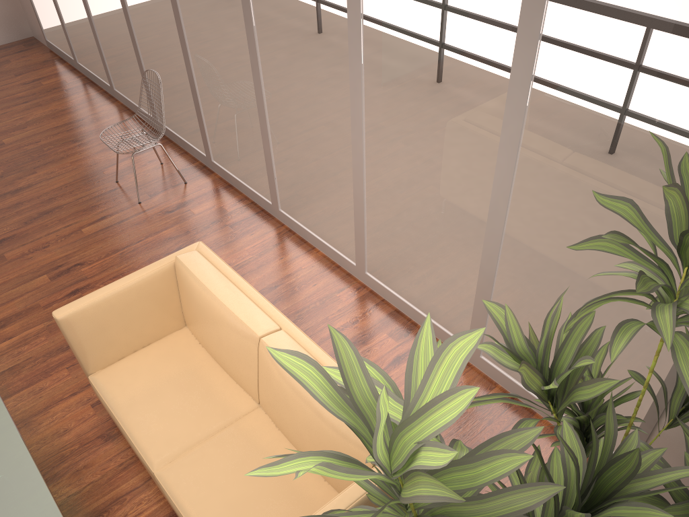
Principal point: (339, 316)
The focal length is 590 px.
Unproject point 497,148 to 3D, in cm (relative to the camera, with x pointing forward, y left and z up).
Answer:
(264, -70, 75)

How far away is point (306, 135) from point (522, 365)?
8.45ft

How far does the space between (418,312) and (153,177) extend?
9.58 feet

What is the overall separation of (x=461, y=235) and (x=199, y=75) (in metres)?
2.71

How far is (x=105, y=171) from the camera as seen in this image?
5411 millimetres

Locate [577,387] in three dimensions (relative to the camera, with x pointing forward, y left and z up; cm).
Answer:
(183, -73, -22)

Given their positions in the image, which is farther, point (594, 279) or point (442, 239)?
point (442, 239)

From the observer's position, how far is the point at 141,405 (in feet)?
9.73

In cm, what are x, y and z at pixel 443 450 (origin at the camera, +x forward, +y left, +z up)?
(91, -16, -20)

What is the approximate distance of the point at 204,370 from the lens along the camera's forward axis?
3.14 metres

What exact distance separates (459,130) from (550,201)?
55cm

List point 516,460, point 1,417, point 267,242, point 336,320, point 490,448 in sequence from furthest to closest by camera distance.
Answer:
point 267,242 → point 336,320 → point 1,417 → point 490,448 → point 516,460

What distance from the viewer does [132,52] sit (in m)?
5.48

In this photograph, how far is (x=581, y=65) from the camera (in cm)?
215

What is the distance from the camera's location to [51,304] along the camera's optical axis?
4.17 m

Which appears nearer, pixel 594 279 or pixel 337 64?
pixel 594 279

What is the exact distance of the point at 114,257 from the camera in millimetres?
4515

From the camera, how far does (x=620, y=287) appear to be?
8.15 feet

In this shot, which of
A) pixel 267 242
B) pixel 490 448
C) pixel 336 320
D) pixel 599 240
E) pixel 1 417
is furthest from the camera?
pixel 267 242

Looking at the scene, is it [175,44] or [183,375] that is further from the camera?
[175,44]

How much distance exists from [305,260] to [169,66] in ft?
7.00

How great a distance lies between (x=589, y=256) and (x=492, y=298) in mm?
697

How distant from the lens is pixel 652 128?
6.75 feet
